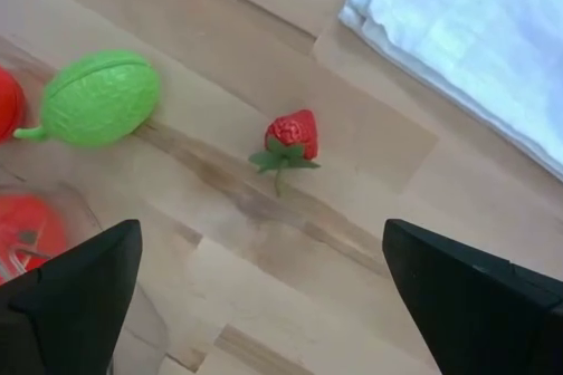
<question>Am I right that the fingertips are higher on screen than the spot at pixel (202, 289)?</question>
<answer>Yes.</answer>
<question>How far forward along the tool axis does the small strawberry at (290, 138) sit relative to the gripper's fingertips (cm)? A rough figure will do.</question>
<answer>10 centimeters.</answer>
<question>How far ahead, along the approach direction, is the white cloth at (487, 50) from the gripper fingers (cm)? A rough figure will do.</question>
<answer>13 centimeters.</answer>
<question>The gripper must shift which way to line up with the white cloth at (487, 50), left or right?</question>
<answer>Right.</answer>
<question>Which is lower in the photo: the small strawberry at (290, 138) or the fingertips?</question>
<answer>The fingertips.</answer>
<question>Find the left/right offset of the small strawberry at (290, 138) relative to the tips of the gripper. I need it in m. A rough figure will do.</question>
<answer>Right: 0.02 meters.</answer>
